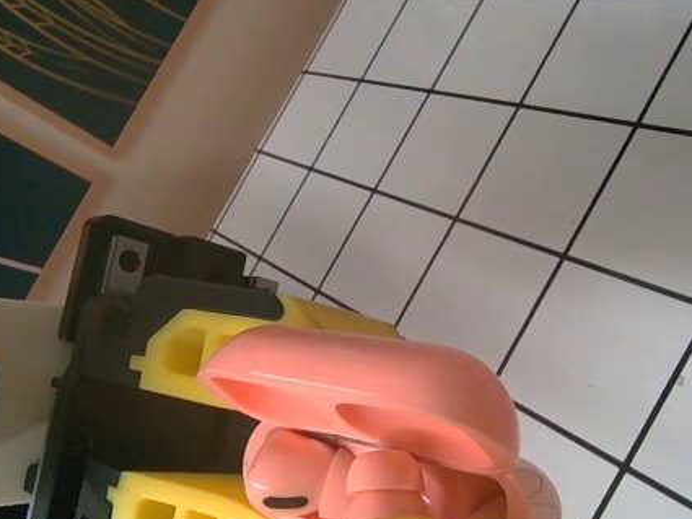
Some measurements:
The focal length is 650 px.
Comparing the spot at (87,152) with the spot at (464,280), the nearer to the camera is the spot at (464,280).
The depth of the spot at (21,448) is 16 cm.
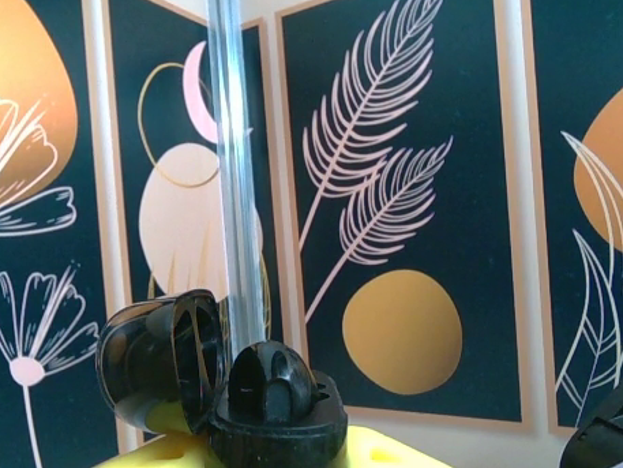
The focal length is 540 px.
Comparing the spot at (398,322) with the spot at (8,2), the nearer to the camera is the spot at (8,2).
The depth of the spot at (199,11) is 87 cm.
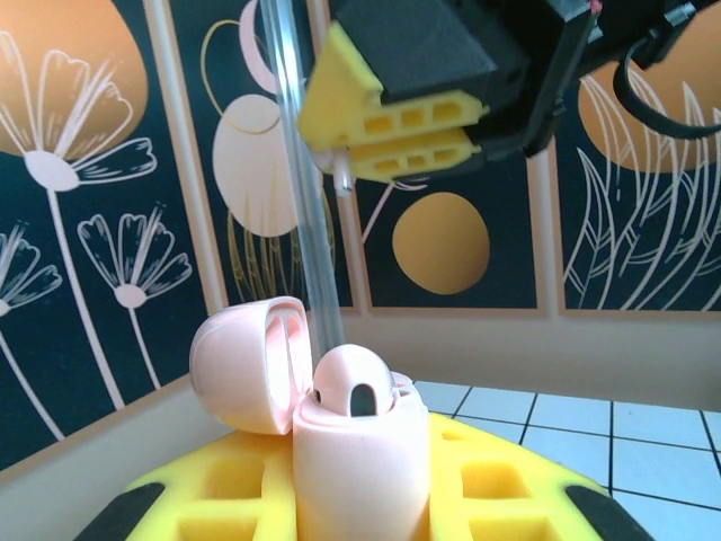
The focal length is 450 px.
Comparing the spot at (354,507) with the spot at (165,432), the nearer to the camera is the spot at (354,507).
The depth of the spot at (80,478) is 51 cm.
